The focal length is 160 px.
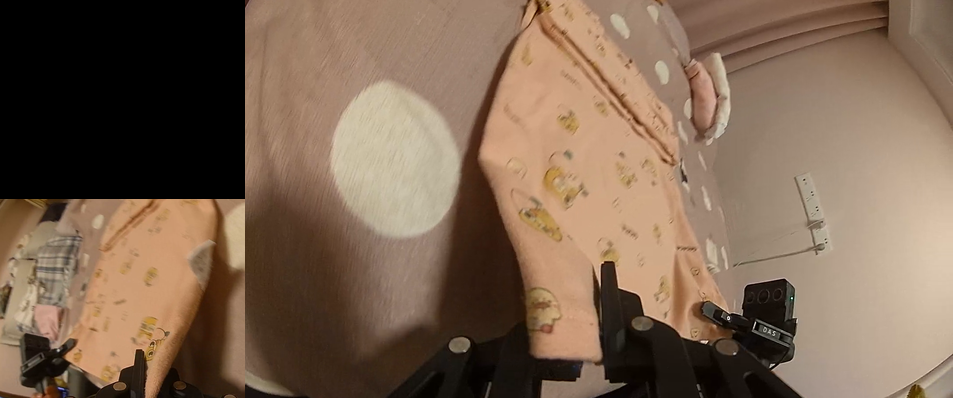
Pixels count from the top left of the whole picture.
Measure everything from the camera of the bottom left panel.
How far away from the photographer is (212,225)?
4.36 inches

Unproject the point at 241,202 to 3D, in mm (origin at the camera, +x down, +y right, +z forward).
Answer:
(-84, 93, 92)

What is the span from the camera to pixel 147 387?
7.6 centimetres

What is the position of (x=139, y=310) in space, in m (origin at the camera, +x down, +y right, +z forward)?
(0.013, 0.018, 0.178)

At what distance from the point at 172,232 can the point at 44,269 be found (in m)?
1.033

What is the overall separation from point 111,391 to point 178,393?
3.4 cm

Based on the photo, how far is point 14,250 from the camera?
4.361 ft

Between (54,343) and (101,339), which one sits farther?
(54,343)

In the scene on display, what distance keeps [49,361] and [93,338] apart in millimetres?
119

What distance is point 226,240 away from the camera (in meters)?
0.101

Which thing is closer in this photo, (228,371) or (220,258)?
(228,371)

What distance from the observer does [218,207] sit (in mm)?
115

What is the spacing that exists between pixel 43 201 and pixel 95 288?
1.644 meters

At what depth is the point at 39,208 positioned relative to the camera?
1.460 metres

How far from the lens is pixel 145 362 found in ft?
0.325

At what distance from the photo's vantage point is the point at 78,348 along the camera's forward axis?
0.927 ft

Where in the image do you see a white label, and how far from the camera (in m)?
(201, 262), 0.094 m

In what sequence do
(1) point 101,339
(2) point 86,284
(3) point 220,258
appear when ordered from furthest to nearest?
(2) point 86,284
(1) point 101,339
(3) point 220,258
